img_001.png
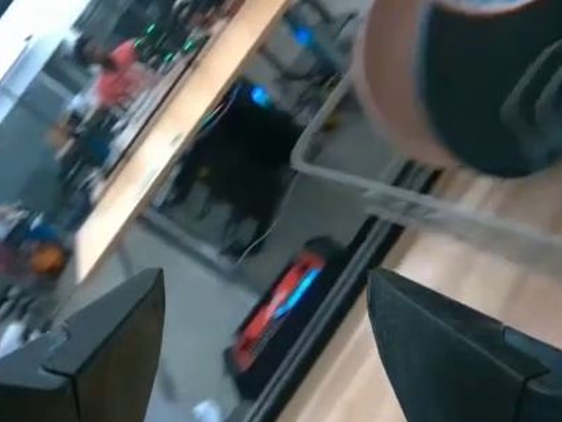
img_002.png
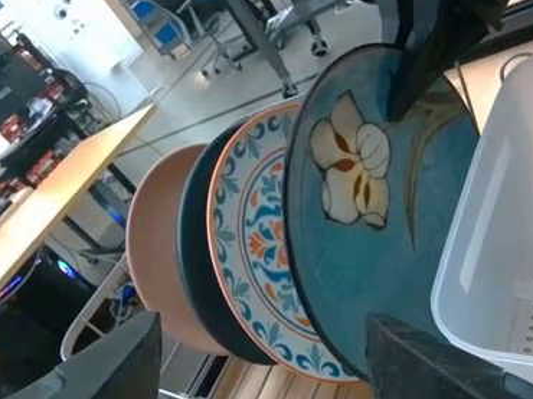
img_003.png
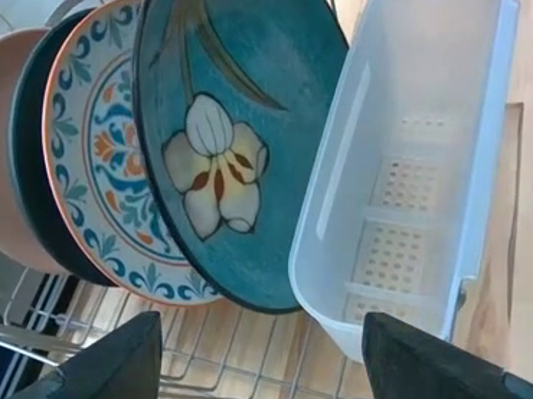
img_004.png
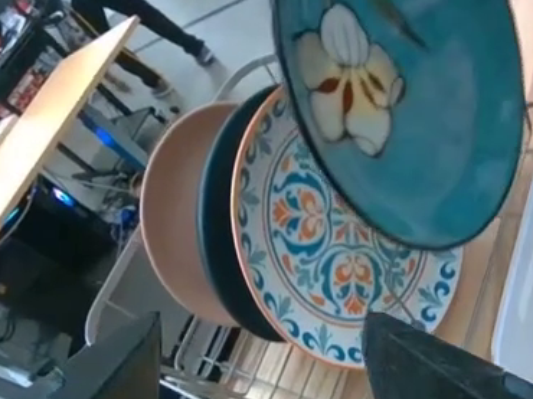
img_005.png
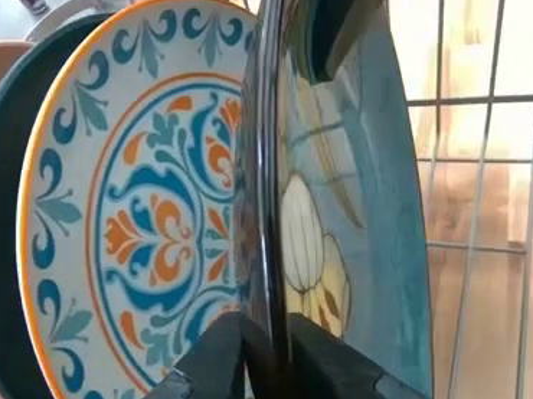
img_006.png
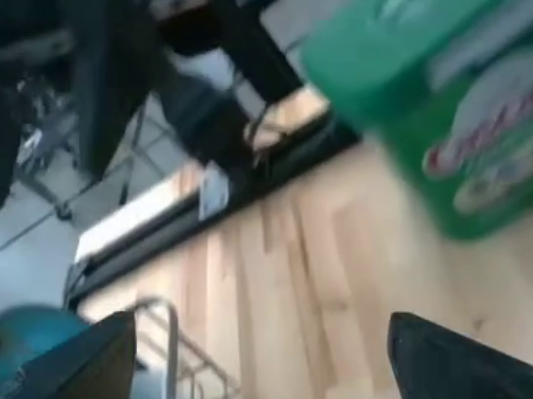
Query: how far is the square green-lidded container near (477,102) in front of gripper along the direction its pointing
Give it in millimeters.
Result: 217mm.
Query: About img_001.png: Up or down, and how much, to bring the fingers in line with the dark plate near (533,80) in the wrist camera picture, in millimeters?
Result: 31mm up.
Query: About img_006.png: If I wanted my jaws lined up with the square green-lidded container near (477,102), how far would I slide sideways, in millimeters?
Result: 154mm right.
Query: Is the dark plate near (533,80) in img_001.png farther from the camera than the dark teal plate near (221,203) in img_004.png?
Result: Yes.
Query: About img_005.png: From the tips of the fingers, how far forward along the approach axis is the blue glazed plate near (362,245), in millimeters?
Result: 70mm.
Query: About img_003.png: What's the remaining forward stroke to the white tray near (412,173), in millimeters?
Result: 210mm.
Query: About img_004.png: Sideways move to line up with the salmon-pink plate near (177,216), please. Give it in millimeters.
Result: 46mm left.
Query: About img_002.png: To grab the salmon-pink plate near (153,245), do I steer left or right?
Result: Left.
